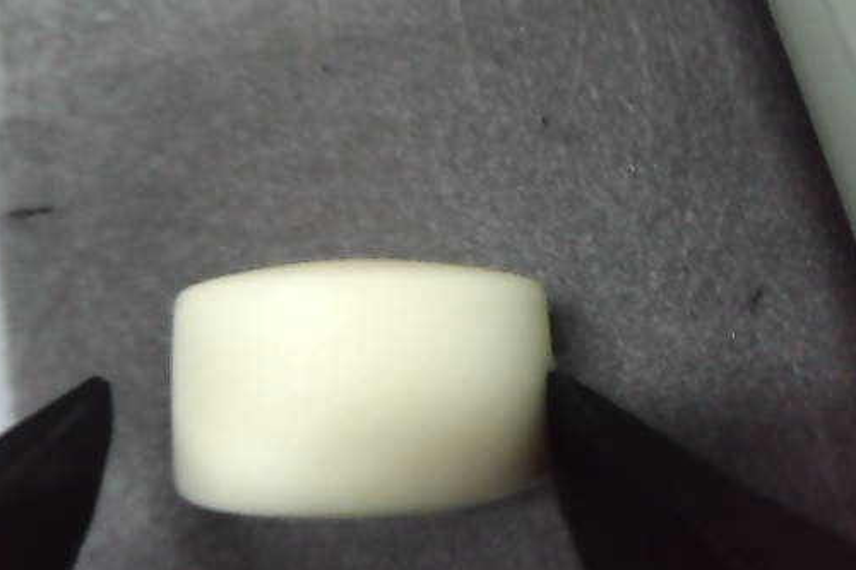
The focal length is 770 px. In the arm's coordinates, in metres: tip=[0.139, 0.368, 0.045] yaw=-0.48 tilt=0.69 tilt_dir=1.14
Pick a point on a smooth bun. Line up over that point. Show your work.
Smooth bun: pixel (362, 387)
Spot straight below the gripper: (331, 401)
Error right in the image ≈ 0.004 m
Error up in the image ≈ 0.000 m
Image right, in the arm's axes = (cos(yaw), sin(yaw)) = (cos(-0.48), sin(-0.48)) = (0.887, -0.462)
Image up, in the arm's axes = (-sin(yaw), cos(yaw)) = (0.462, 0.887)
Move = error right × image right + error up × image up = 0.004 × (0.887, -0.462) + 0.000 × (0.462, 0.887) = (0.004, -0.002) m
Goal = tip + move = (0.139, 0.368) + (0.004, -0.002) = (0.143, 0.366) m
Length of the move = √(0.004² + (-0.002)²) = 0.004 m
Lined up before the move (within 0.02 m)? 0.004 < 0.02, so yes
